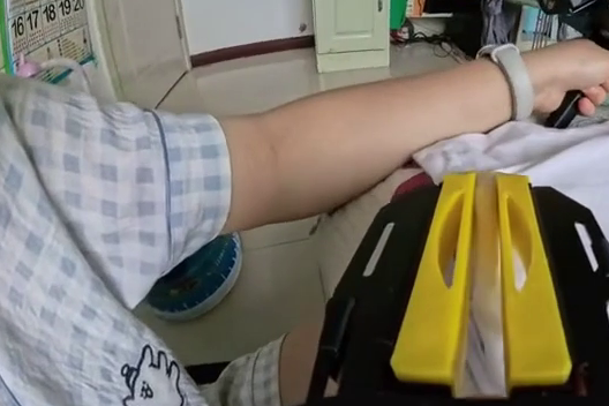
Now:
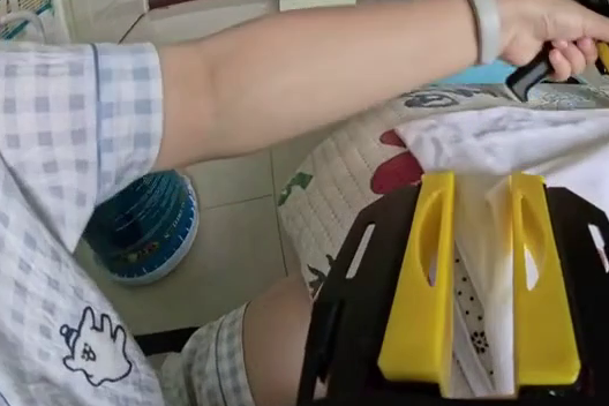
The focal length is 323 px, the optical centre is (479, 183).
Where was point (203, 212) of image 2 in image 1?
[246, 253]
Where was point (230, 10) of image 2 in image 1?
[271, 68]
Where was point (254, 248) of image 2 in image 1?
[293, 285]
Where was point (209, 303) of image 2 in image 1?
[248, 335]
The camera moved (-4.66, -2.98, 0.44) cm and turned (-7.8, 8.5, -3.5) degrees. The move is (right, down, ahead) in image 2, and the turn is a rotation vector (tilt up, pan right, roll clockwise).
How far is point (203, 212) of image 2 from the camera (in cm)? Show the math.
In image 1: (246, 253)
Lens distortion: too large to triangulate
Depth ≈ 73.5 cm
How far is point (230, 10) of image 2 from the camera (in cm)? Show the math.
In image 1: (271, 68)
Lens distortion: too large to triangulate
Depth ≈ 167.2 cm
